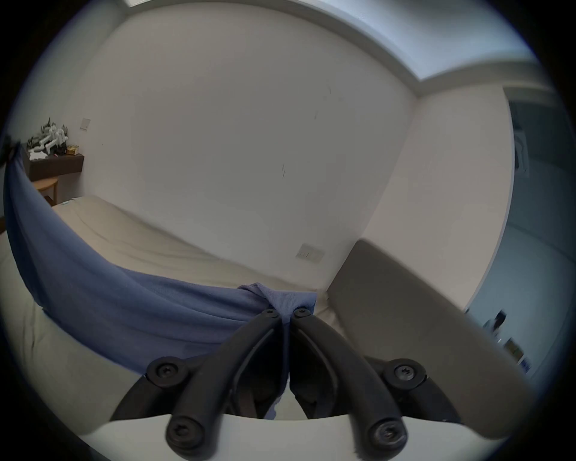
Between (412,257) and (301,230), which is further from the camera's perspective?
(301,230)

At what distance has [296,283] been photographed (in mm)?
1160

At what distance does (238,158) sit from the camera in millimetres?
869

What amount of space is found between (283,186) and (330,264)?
0.622 meters

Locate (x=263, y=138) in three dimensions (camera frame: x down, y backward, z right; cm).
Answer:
(-51.6, -85.4, -13.8)

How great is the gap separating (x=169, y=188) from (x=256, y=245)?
652mm

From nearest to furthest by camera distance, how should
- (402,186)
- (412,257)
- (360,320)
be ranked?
1. (412,257)
2. (360,320)
3. (402,186)

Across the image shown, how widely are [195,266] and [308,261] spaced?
70.4 cm

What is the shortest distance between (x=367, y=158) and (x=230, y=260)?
110.5cm

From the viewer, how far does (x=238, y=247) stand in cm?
102.7

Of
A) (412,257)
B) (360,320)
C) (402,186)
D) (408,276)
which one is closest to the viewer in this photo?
(408,276)

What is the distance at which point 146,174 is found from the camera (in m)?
0.792

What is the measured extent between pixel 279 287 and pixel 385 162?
3.595 ft

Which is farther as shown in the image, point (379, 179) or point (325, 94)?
point (379, 179)

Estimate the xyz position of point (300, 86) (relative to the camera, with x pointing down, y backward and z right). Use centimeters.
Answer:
(-86.3, -77.6, 7.2)

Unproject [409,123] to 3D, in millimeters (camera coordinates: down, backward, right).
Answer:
(-830, -915, 939)

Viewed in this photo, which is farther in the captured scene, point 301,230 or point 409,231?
point 301,230

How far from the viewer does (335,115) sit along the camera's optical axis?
0.859 metres

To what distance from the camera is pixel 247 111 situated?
790 mm

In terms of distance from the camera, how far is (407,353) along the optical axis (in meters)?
0.464

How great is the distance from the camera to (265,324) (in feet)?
0.265

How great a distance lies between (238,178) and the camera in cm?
90.4

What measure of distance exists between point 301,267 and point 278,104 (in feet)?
3.386
